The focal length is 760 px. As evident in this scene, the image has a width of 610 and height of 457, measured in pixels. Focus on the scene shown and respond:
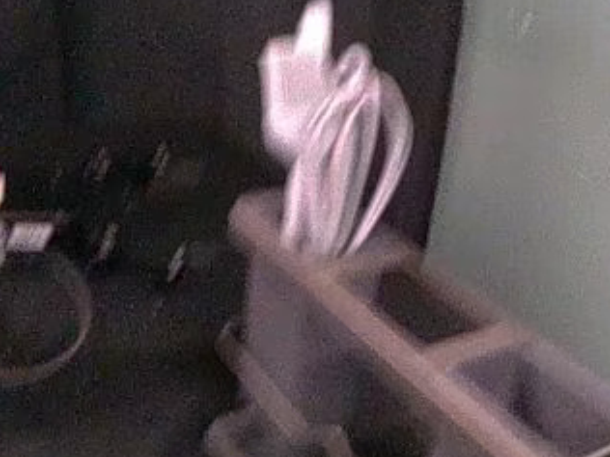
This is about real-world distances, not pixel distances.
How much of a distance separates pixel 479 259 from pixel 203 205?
1.471 ft

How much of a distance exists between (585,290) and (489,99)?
278mm

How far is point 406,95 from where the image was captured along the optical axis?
1.017 m

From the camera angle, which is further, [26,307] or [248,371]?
[26,307]

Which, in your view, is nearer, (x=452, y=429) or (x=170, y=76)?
(x=452, y=429)

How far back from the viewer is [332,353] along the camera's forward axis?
39.8 centimetres

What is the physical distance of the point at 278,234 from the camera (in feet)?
1.213

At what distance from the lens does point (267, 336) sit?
1.328 ft

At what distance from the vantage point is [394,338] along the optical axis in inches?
11.83

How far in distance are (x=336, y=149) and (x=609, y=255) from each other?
2.090ft

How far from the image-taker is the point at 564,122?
35.54 inches

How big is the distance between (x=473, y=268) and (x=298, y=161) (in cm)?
75.1

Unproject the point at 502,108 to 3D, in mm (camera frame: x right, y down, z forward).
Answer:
(258, -156, 978)

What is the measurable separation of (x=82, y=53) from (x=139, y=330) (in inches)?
17.70

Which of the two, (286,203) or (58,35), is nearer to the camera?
(286,203)

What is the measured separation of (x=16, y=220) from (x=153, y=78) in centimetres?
51.5

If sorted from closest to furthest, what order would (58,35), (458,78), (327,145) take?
(327,145)
(58,35)
(458,78)

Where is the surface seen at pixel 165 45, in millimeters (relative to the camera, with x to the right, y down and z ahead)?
(-167, -221, 925)

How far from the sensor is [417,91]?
101.1 cm

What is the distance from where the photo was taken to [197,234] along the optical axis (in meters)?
0.732

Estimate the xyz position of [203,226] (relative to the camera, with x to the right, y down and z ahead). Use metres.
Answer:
(-0.097, -0.002, 0.746)

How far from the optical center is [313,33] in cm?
38.6

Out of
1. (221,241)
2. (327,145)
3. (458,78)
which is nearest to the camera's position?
(327,145)
